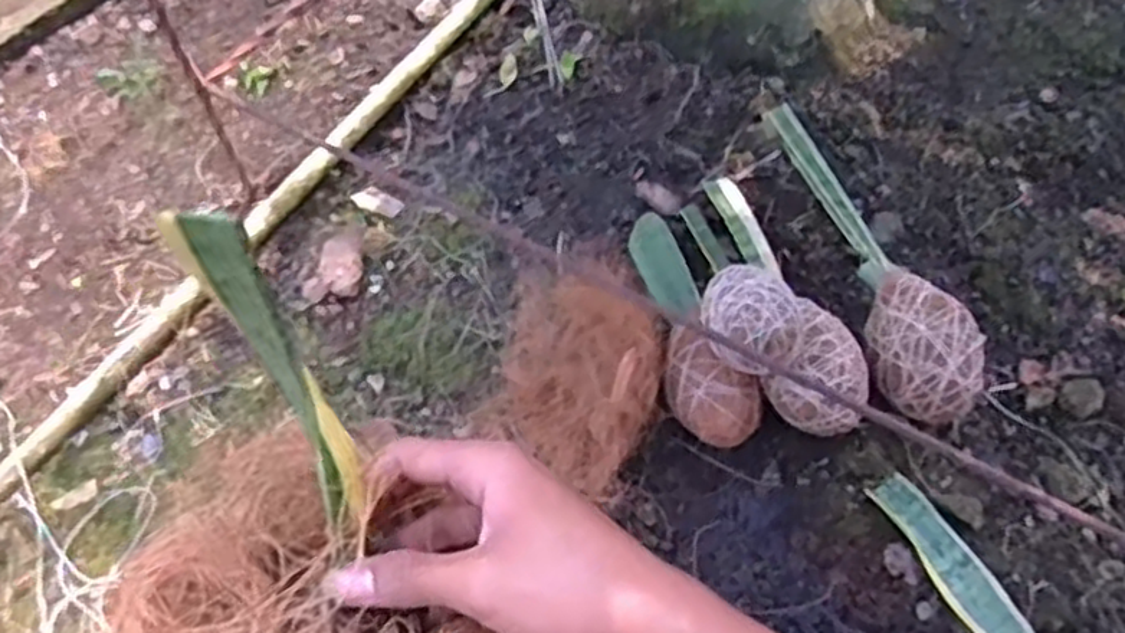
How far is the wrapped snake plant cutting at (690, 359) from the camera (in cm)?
73.8
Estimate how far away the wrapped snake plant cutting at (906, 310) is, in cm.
74.5
